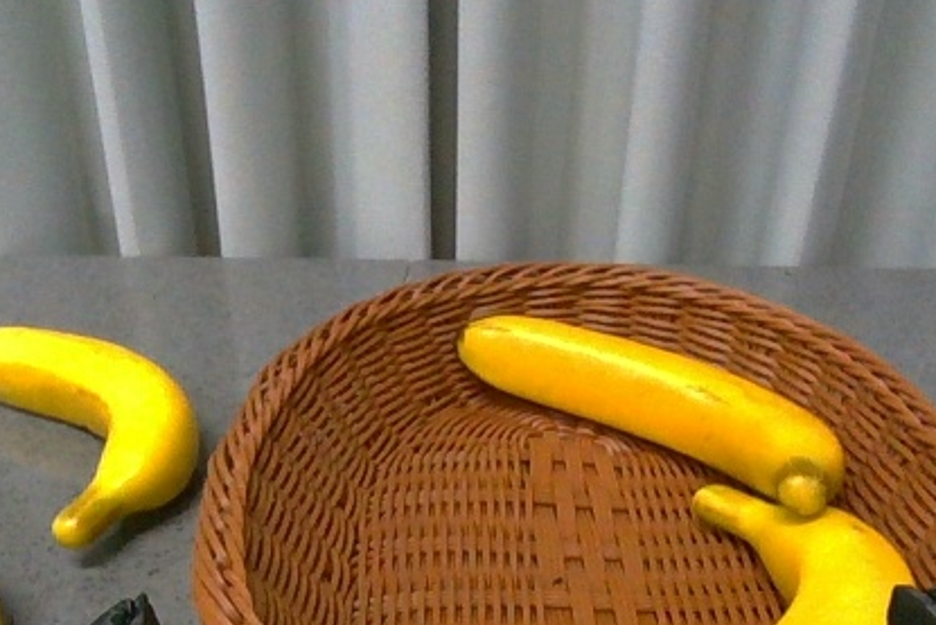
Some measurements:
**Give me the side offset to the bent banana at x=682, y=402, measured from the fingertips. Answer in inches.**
Probably 3.8 inches to the right.

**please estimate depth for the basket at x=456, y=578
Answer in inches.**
It's 12.8 inches away.

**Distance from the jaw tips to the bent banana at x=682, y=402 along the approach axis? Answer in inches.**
I'd say 9.8 inches.

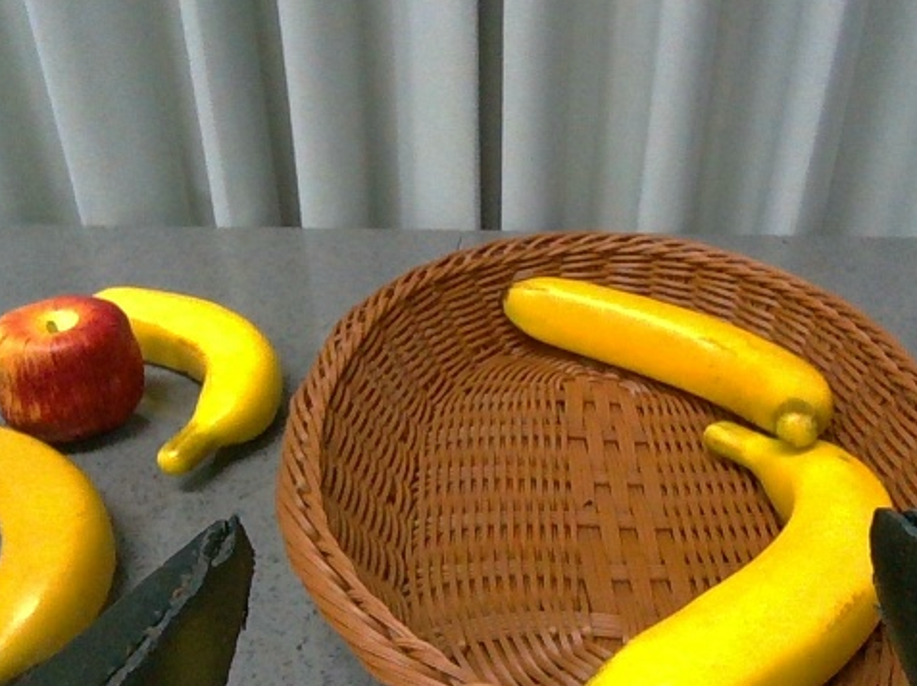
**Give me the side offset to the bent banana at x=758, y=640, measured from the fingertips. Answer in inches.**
Probably 2.9 inches to the right.

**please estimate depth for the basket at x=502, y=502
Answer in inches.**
It's 12.8 inches away.

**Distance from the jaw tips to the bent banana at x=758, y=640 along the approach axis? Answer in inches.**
I'd say 3.0 inches.

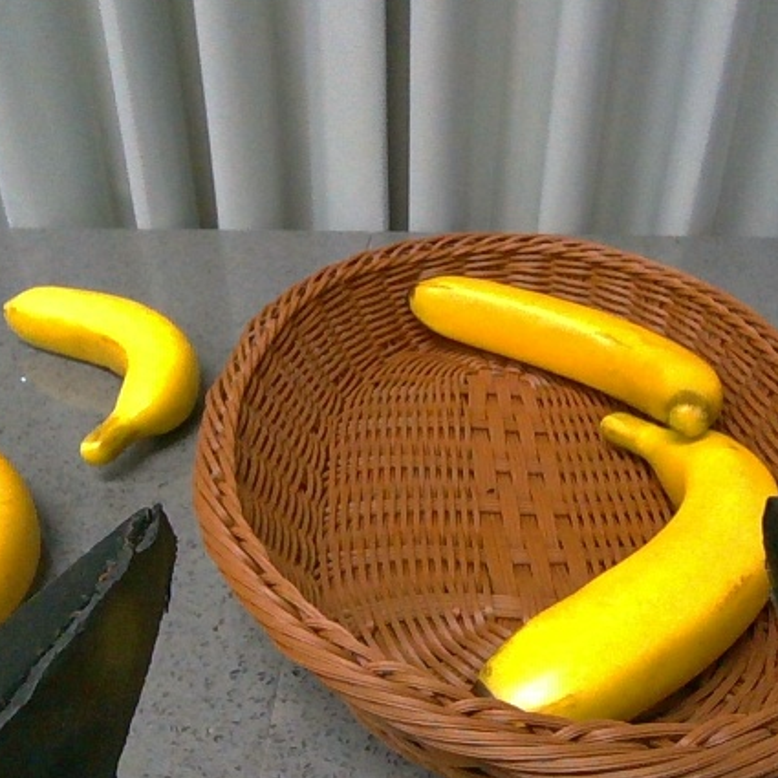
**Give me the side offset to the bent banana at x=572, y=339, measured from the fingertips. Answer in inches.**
Probably 3.4 inches to the right.

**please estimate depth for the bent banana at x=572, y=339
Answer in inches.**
It's 15.0 inches away.

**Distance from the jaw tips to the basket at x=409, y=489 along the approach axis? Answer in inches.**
I'd say 7.0 inches.

